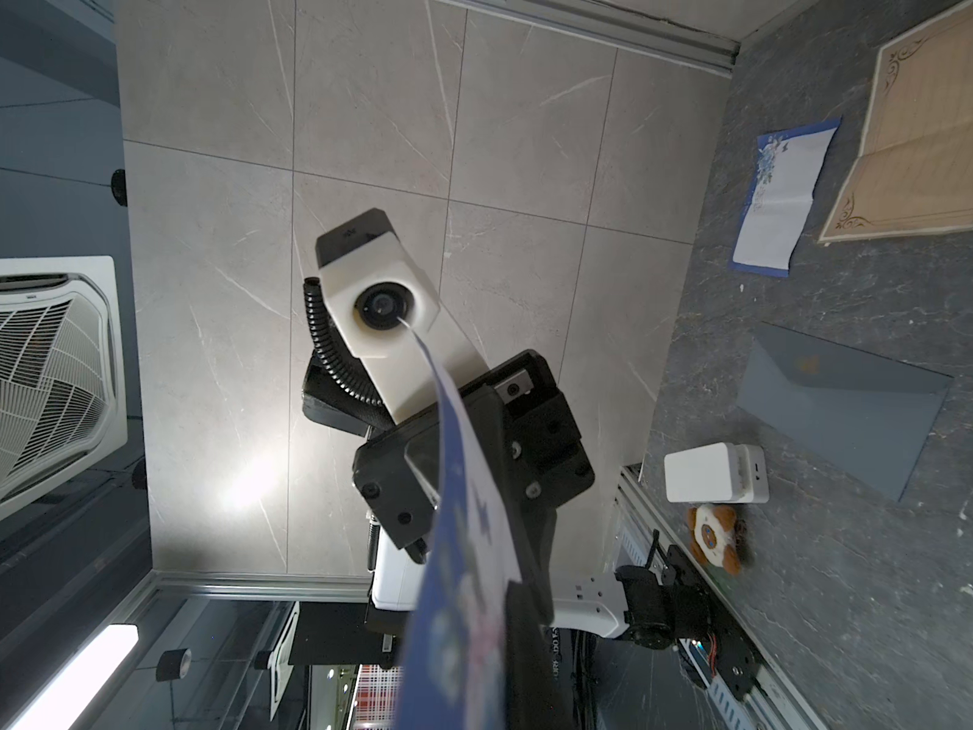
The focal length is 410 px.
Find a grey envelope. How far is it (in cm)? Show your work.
Position in the image: (851, 402)
Opposite edges: (747, 363), (924, 439)
Span in pixels = √((924 − 747)² + (439 − 363)²) = 193 px
True span ≈ 20.4 cm
Depth = focal length × true span / span in pixels = 410 × 20.4 / 193 = 43.3 cm
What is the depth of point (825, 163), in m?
0.465
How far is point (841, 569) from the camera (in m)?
0.405
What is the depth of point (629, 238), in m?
0.757
